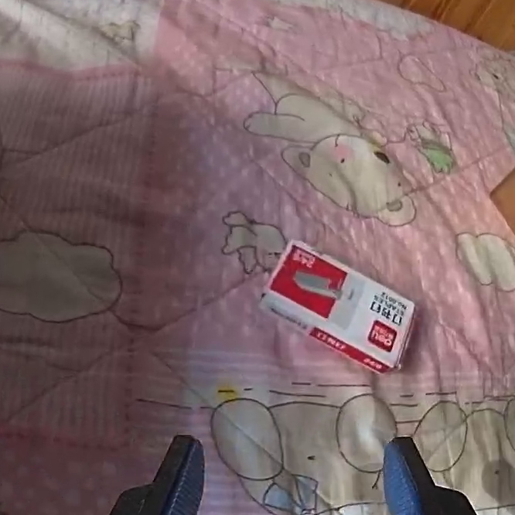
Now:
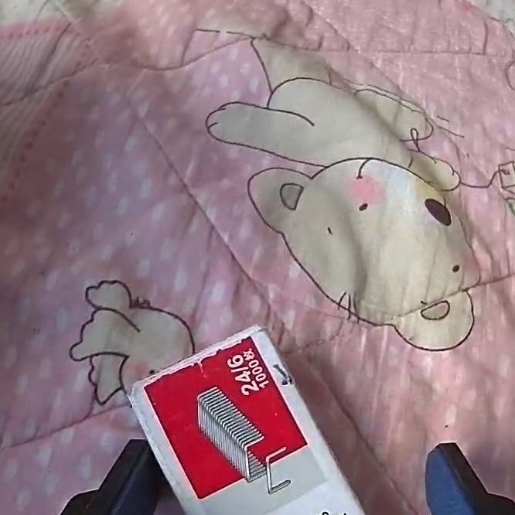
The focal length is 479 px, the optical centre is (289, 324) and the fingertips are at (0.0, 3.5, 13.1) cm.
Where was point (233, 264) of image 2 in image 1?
[289, 196]
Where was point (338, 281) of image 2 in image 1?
[343, 198]
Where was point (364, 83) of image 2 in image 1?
[320, 91]
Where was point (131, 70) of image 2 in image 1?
[190, 97]
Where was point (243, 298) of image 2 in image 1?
[301, 211]
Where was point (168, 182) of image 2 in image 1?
[243, 157]
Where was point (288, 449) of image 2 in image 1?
[345, 278]
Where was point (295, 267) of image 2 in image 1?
[320, 194]
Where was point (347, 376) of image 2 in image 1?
[362, 243]
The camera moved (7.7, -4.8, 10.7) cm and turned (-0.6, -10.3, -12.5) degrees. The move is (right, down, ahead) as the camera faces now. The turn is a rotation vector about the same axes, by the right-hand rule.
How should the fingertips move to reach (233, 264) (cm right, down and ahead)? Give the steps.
Same point in image 1: (289, 196)
Lens distortion: small
Corrected for the turn = (289, 196) rotated by (0.6, 10.3, 12.5) degrees = (405, 200)
Disparity in x = 405 − 233 = 172 px
Pixels from centre = 405 − 289 = 116 px
Depth = (focal length × move right − pixels from centre × move ahead) ÷ disparity = (479 × 7.7 − 116 × 10.7) ÷ 172 = (3688.3 − 1241.2) ÷ 172 = 2447.1 ÷ 172 = 14.2 cm
Right of the camera = (x − centre x) × depth ÷ focal length = (233 − 289) × 14.2 ÷ 479 = -1.7 cm
Down from the camera = (y − centre y) × depth ÷ focal length = (264 − 324) × 14.2 ÷ 479 = -1.8 cm
From the fingertips = (right, down, depth) − fingertips = (-1.7, -1.8, 14.2) − (0.0, 3.5, 13.1) = (-1.7, -5.3, 1.1) cm
Would the fingertips close on that exact spot? no
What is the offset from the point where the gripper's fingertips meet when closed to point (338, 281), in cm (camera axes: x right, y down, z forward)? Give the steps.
Same point in image 1: (343, 198)
Lens distortion: small
Corrected for the turn = (343, 198) rotated by (0.6, 10.3, 12.5) degrees = (461, 212)
Disparity in x = 461 − 338 = 123 px
Pixels from centre = 461 − 289 = 172 px
Depth = (focal length × move right − pixels from centre × move ahead) ÷ disparity = (479 × 7.7 − 172 × 10.7) ÷ 123 = (3688.3 − 1840.4) ÷ 123 = 1847.9 ÷ 123 = 15.0 cm
Right of the camera = (x − centre x) × depth ÷ focal length = (338 − 289) × 15.0 ÷ 479 = 1.5 cm
Down from the camera = (y − centre y) × depth ÷ focal length = (281 − 324) × 15.0 ÷ 479 = -1.3 cm
From the fingertips = (right, down, depth) − fingertips = (1.5, -1.3, 15.0) − (0.0, 3.5, 13.1) = (1.5, -4.8, 1.9) cm
Would the fingertips close on that exact spot? no
